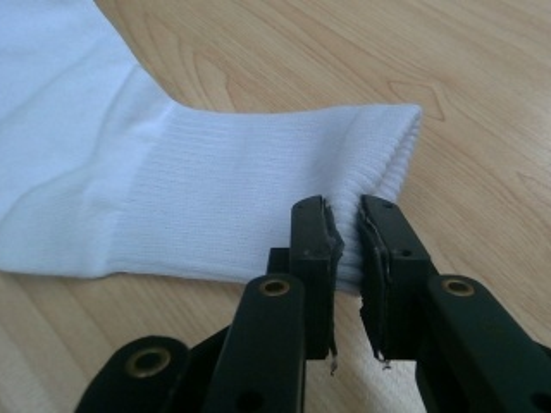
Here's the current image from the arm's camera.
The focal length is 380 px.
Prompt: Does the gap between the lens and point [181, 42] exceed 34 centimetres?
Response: No

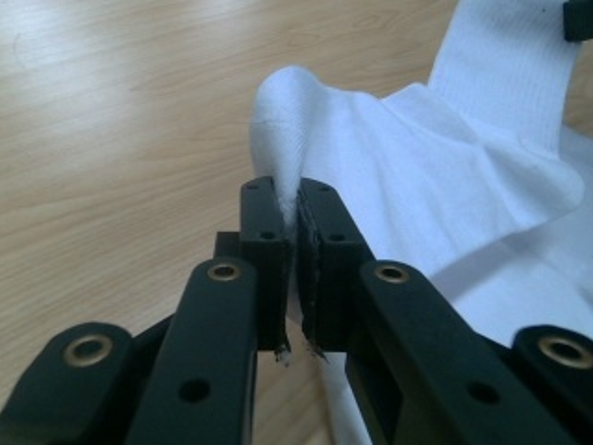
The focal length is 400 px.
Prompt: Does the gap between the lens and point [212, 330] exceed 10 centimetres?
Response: No

